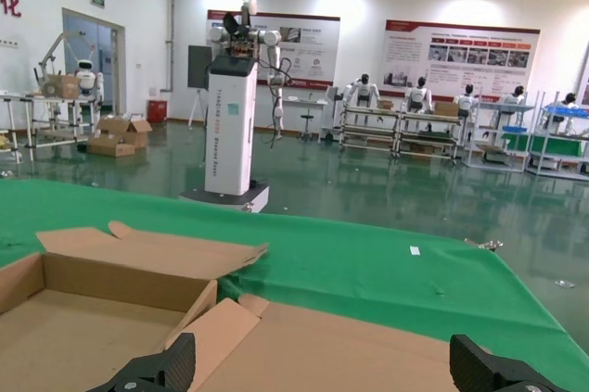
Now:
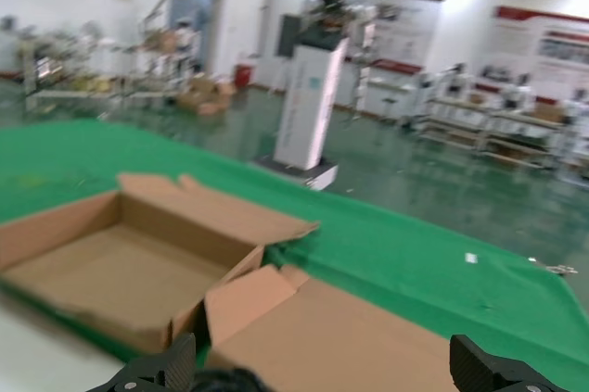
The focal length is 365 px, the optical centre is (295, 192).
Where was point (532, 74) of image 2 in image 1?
[428, 77]
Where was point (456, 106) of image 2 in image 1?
[369, 113]
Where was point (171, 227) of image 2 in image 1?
[110, 280]
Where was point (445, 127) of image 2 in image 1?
[363, 134]
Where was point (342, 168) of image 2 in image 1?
[274, 187]
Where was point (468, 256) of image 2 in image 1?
[412, 249]
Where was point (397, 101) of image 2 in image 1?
[314, 116]
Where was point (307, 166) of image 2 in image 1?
[240, 191]
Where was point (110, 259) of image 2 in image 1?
[43, 330]
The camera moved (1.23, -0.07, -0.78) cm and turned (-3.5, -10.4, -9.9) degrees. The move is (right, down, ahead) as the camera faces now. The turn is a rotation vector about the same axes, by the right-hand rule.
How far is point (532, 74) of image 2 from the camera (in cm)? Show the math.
Same point in image 1: (428, 77)
Lens distortion: small
With the camera's turn undone = (428, 77) rotated by (3.5, 10.4, 9.9) degrees = (536, 73)
Shift in x = 536 - 532 = 4 px, too small to triangulate
Depth by eye ≈ 556.9 cm
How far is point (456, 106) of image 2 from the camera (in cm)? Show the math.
Same point in image 1: (369, 113)
Lens distortion: small
With the camera's turn undone = (369, 113) rotated by (3.5, 10.4, 9.9) degrees = (459, 105)
Shift in x = 459 - 456 = 3 px, too small to triangulate
Depth by eye ≈ 581.3 cm
